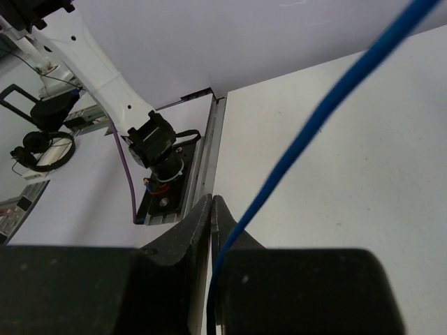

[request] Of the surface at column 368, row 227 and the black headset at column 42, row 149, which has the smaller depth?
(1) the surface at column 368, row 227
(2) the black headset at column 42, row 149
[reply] (1)
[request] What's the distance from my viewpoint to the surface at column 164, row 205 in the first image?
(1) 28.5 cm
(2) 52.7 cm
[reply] (2)
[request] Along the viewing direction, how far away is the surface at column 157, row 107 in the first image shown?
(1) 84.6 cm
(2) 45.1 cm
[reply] (1)
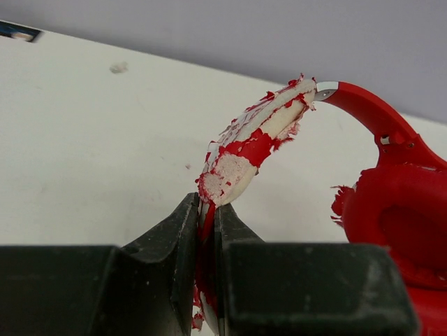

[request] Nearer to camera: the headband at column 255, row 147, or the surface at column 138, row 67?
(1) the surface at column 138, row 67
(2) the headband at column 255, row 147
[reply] (2)
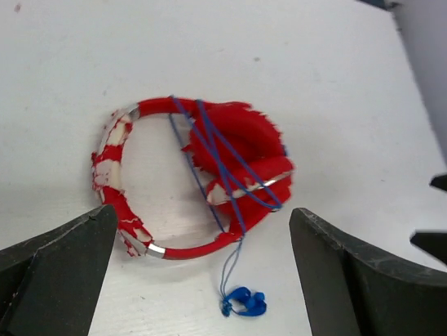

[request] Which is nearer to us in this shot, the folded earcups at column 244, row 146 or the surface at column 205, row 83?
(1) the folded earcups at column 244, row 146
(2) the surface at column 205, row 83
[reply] (1)
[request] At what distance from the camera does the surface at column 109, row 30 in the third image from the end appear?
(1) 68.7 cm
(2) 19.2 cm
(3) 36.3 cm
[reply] (1)
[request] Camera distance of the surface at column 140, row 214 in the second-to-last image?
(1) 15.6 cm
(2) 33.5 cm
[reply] (2)
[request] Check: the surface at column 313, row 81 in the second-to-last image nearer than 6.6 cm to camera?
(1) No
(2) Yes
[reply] (1)
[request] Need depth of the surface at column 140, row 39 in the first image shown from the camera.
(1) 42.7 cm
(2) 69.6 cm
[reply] (2)
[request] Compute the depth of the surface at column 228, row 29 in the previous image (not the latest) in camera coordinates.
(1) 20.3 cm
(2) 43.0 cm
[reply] (2)
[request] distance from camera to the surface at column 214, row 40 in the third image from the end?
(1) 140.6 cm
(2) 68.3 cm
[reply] (2)
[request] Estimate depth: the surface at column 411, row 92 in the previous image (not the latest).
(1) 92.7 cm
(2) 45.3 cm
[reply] (2)
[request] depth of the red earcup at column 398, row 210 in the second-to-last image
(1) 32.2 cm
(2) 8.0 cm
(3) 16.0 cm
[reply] (3)
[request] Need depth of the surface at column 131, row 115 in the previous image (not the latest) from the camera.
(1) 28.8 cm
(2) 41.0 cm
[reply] (2)
